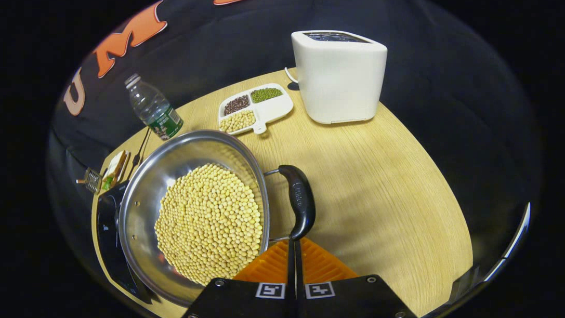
The camera sees the table near column 373, row 194 at a depth of 7.2 inches.
The distance from the camera to the surface at column 165, row 240 comes out to 7.4 inches.
From the table near column 373, row 194 to the surface at column 361, row 106 it is 5.8 inches.
